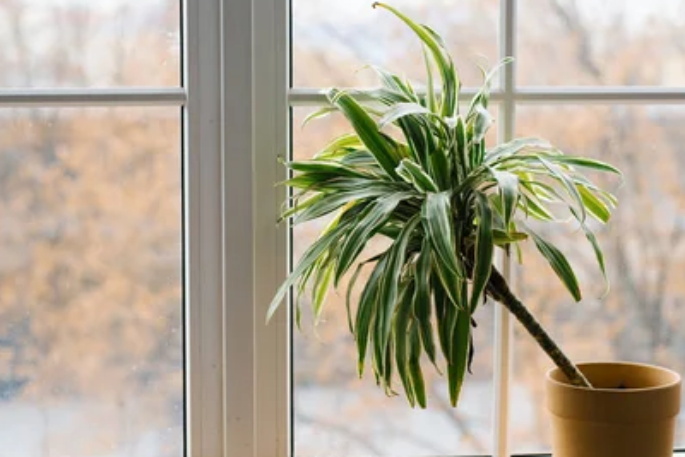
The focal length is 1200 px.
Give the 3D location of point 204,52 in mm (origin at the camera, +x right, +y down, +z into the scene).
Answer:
(-253, -324, 2200)

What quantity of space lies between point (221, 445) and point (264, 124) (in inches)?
24.3

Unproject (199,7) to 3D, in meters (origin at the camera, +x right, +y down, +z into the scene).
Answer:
(-0.26, -0.40, 2.19)

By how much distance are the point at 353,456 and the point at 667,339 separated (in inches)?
25.9

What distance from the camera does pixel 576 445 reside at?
6.81 ft

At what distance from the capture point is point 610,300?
235 centimetres

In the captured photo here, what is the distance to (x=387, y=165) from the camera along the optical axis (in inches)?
77.2

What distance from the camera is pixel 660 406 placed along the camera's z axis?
6.72ft

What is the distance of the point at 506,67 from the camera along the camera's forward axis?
2.26 m

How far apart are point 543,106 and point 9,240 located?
1036 millimetres

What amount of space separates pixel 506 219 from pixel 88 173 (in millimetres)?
823

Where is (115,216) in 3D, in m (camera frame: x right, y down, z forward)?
(-0.42, -0.02, 2.24)

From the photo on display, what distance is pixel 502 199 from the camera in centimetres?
184

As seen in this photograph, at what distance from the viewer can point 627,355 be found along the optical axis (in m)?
2.37

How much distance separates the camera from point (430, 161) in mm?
1949

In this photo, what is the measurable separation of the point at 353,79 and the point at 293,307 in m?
0.45

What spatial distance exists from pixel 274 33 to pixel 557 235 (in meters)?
0.67

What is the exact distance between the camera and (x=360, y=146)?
2.10 metres
